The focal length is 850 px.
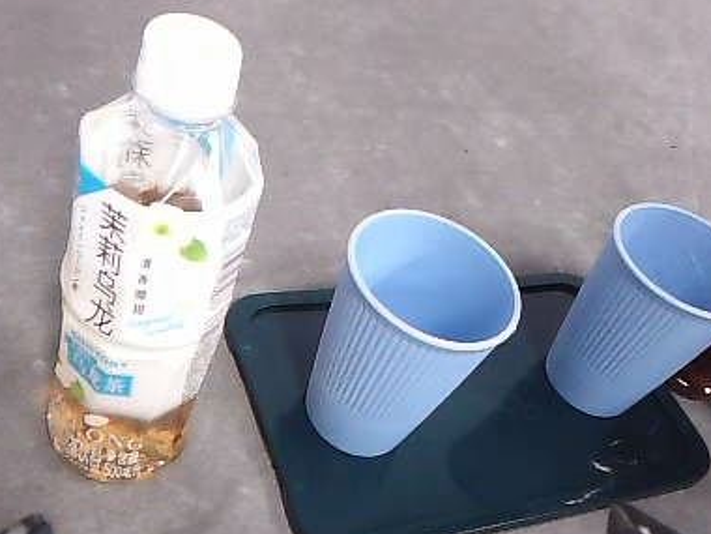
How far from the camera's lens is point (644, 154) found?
74.1cm

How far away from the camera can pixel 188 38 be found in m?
0.255

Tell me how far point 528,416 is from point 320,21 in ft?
1.287

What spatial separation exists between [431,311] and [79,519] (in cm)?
19.1

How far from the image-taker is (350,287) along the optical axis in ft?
1.188

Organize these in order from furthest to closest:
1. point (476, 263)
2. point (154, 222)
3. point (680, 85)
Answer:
point (680, 85) → point (476, 263) → point (154, 222)

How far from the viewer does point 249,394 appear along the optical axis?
1.407 ft

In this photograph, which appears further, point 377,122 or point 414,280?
point 377,122

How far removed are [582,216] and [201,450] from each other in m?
0.369

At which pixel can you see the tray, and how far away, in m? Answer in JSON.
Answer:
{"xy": [468, 480], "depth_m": 0.436}

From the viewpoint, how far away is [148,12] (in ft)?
2.111

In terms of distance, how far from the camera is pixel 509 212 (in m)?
0.622

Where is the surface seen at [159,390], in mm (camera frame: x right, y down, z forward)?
(-77, 49, 330)

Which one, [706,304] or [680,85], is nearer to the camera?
[706,304]

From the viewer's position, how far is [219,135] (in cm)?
27.3

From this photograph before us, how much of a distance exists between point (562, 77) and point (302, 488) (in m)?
0.525

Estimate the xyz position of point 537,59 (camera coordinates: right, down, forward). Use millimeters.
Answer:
(166, -189, 800)

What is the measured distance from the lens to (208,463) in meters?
0.398
